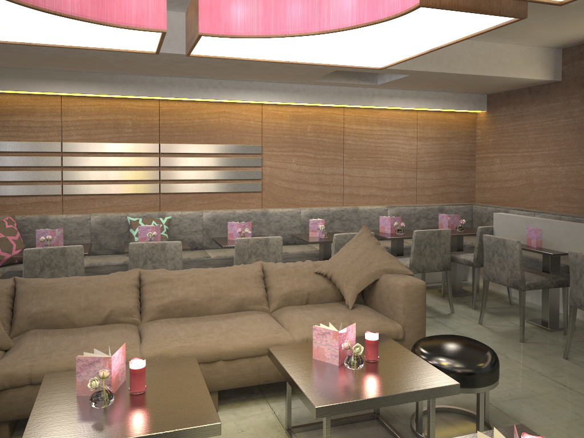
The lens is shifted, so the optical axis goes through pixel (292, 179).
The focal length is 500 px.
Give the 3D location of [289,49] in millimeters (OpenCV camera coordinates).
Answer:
(-13, -646, 2518)

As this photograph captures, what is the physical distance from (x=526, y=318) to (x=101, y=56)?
13.7 ft

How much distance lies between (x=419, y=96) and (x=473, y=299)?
2391 mm

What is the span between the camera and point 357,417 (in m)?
2.61

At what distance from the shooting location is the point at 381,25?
6.78ft

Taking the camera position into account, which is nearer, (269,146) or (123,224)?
(123,224)

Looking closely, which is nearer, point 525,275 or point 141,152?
point 525,275

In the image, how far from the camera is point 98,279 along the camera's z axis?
3002 millimetres

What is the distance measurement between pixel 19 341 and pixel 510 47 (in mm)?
4707

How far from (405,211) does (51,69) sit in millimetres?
3961

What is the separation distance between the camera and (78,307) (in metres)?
2.87

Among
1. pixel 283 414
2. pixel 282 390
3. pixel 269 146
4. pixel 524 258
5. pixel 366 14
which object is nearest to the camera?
pixel 366 14

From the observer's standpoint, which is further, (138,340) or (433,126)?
(433,126)

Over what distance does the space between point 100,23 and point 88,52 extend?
2003 mm

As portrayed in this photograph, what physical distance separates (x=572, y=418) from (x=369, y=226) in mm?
3189

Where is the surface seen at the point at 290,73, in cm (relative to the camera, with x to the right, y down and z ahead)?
(-2, -99, 471)

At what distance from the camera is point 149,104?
16.6 ft

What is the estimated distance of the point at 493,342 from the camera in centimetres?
378

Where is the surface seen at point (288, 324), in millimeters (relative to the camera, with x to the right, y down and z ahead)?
(-19, 858, 2986)

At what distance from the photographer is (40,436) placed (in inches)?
67.3

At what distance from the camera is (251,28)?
2.23 m

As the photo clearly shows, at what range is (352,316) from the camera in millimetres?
3086

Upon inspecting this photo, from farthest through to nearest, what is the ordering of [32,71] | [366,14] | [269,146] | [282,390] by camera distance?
1. [269,146]
2. [32,71]
3. [282,390]
4. [366,14]
